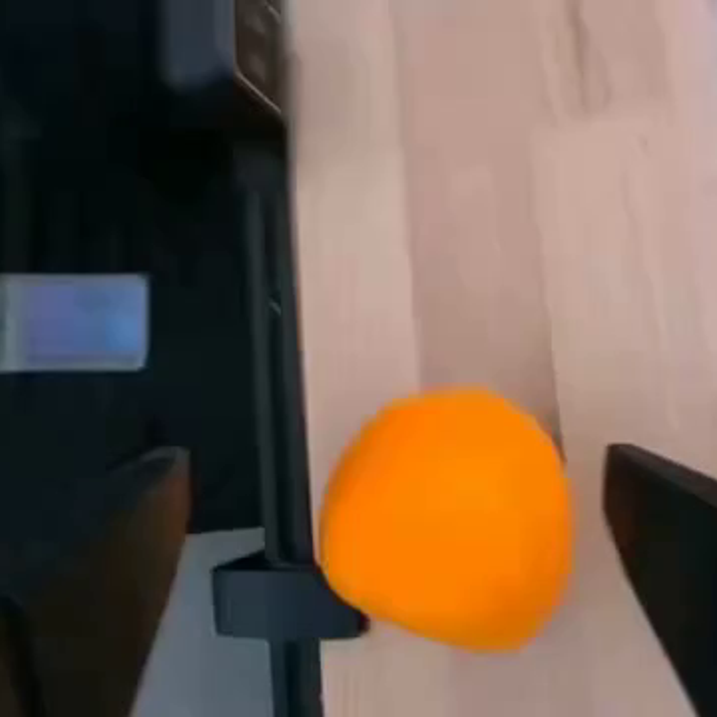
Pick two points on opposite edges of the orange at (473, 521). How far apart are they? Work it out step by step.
Actual size: about 7.4 cm
Endpoints: (335, 466), (572, 560)
Size in pixels = sqrt((572 - 335)^2 + (560 - 466)^2) = 255 px
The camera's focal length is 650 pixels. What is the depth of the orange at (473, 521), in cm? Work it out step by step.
Depth = focal length * actual size / size in pixels = 650 * 7.4 / 255 = 18.9 cm
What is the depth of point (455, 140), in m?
0.247
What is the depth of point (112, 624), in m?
0.078
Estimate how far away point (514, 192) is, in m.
0.236
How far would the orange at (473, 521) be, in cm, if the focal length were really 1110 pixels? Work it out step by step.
Depth = focal length * actual size / size in pixels = 1110 * 7.4 / 255 = 32.2 cm
